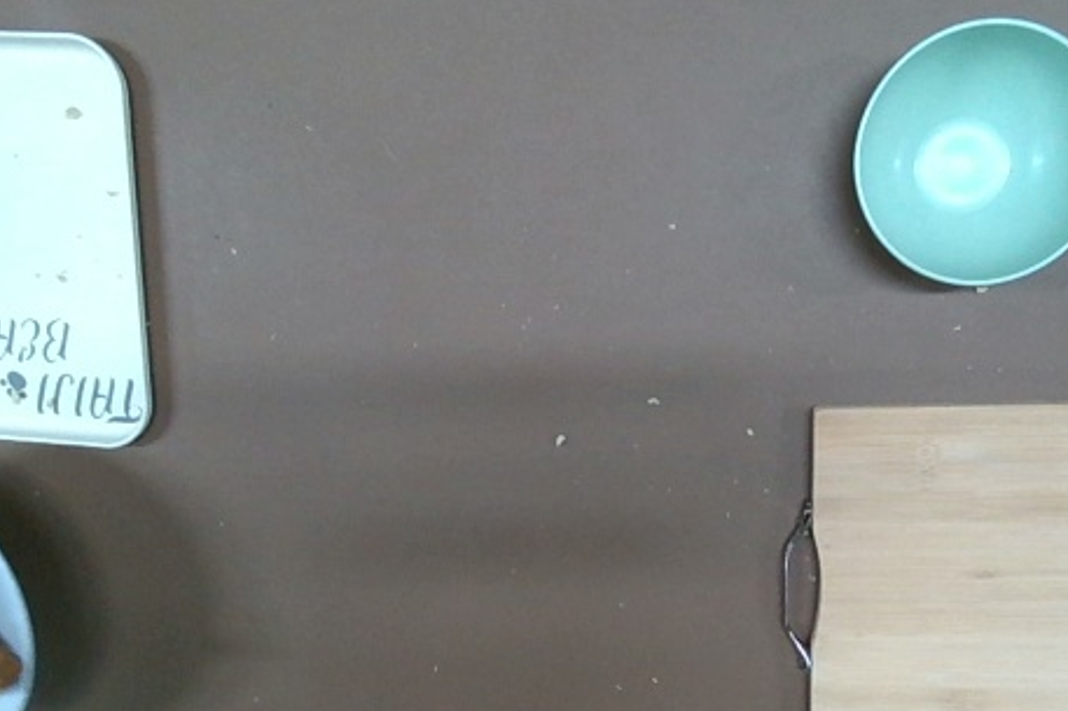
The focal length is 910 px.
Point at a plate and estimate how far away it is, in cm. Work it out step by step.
Location: (10, 267)
Edges: (15, 33), (15, 438)
Span in the image = 438 - 33 = 405 px
Real span ~ 26.8 cm
Depth = focal length * real span / span in the image = 910 * 26.8 / 405 = 60.2 cm
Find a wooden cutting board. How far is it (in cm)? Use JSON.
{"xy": [1013, 599], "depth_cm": 56.4}
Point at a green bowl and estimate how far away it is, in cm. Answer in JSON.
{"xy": [987, 143], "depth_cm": 50.5}
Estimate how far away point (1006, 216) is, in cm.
50.7
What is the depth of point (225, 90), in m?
0.57
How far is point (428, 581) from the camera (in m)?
0.63
